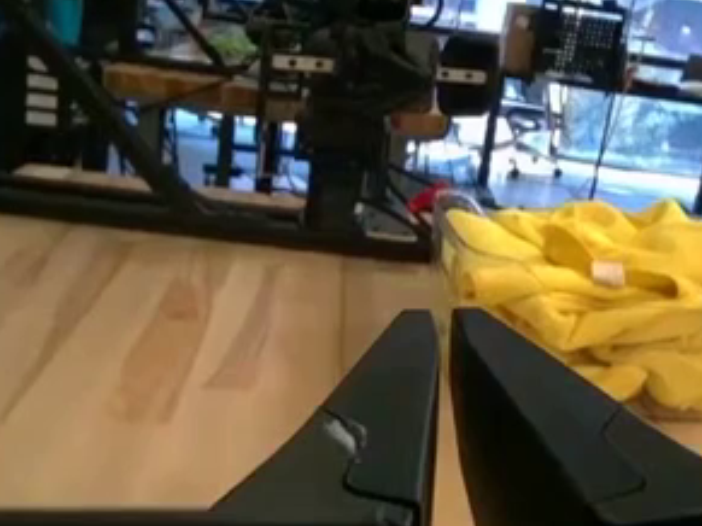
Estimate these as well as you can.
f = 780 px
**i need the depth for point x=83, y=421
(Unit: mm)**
Approx. 447 millimeters

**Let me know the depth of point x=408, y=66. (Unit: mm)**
Approx. 557 millimeters

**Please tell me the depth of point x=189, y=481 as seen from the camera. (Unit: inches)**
Approx. 16.1 inches

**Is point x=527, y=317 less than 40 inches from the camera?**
Yes

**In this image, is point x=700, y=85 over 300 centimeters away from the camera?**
Yes

